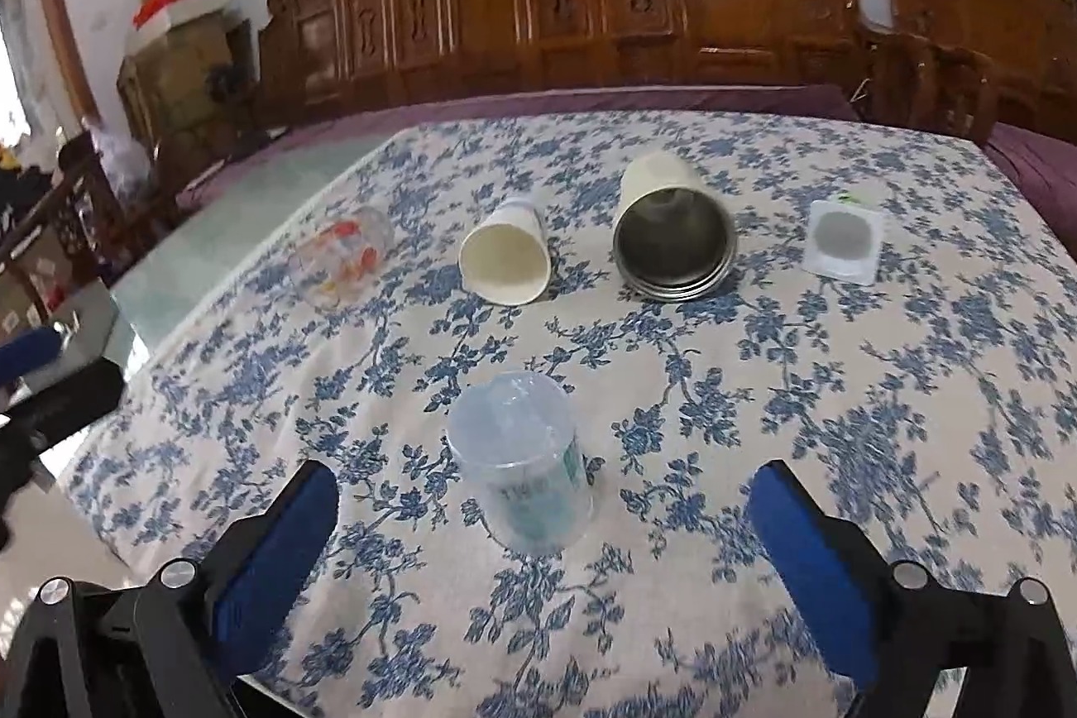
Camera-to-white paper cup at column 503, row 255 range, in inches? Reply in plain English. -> The white paper cup at column 503, row 255 has a depth from the camera of 15.3 inches.
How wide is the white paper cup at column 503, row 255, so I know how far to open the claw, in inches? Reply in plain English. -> A gripper closing on the white paper cup at column 503, row 255 needs an opening of about 2.8 inches.
